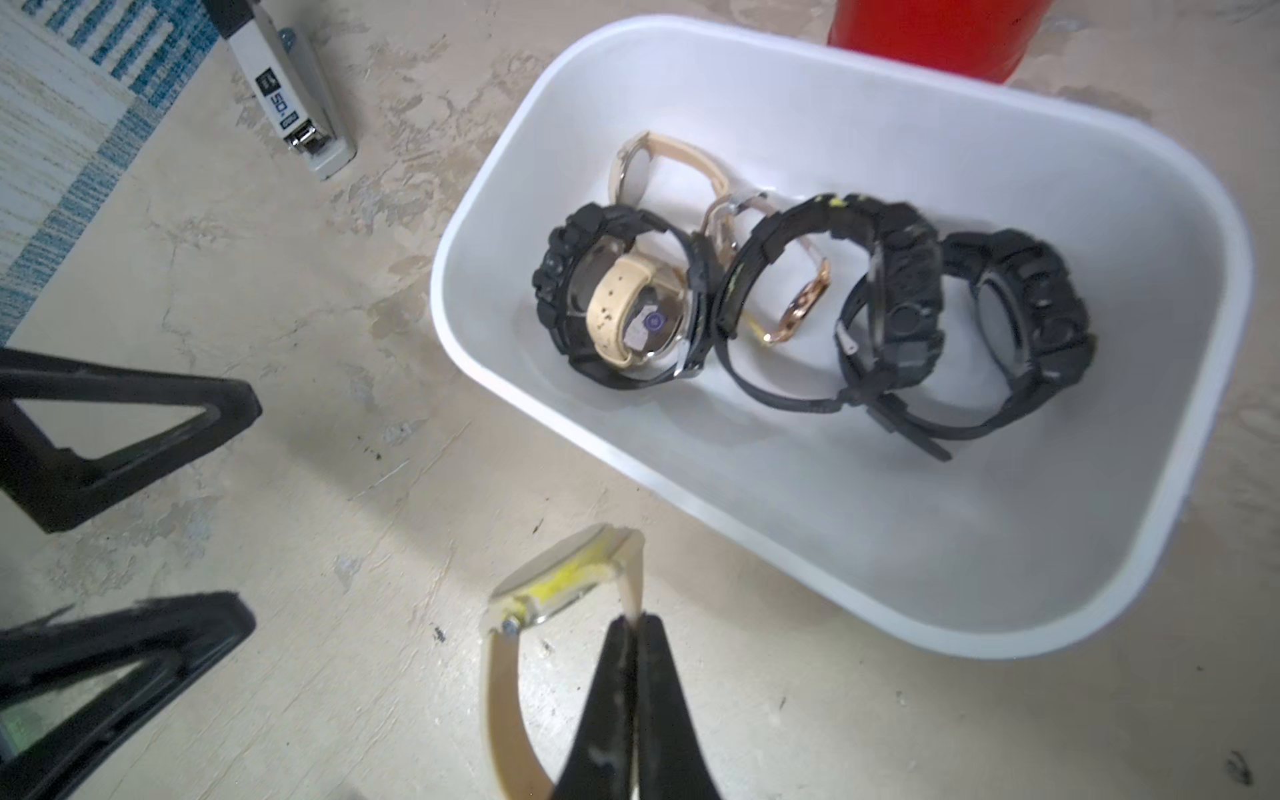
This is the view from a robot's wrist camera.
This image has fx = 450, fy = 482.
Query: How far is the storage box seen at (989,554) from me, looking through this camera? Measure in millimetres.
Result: Depth: 170 millimetres.
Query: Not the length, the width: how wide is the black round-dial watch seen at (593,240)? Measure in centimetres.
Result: roughly 7.6 centimetres
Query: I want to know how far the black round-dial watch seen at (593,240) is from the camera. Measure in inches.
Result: The black round-dial watch seen at (593,240) sits about 7.6 inches away.
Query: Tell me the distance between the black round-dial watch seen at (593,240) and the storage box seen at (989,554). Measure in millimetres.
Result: Best guess: 194 millimetres.
